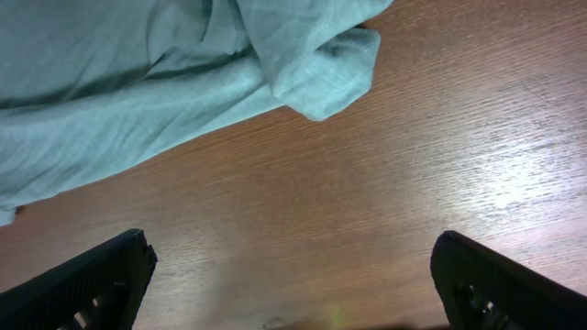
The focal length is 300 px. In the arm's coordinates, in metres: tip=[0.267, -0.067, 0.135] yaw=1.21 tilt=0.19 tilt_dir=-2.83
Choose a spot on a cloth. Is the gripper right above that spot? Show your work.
Cloth: pixel (133, 73)
Spot straight below the gripper: (314, 157)
Error right in the image ≈ -0.140 m
Error up in the image ≈ 0.064 m
Image right, in the arm's axes = (cos(yaw), sin(yaw)) = (cos(1.21), sin(1.21)) = (0.353, 0.936)
Image up, in the arm's axes = (-sin(yaw), cos(yaw)) = (-0.936, 0.353)
Move = error right × image right + error up × image up = -0.140 × (0.353, 0.936) + 0.064 × (-0.936, 0.353) = (-0.109, -0.108) m
New position = tip + move = (0.267, -0.067) + (-0.109, -0.108) = (0.158, -0.175) m
Distance to move = √((-0.109)² + (-0.108)²) = 0.153 m
Lined up (within 0.02 m)? 0.153 ≥ 0.02, so no
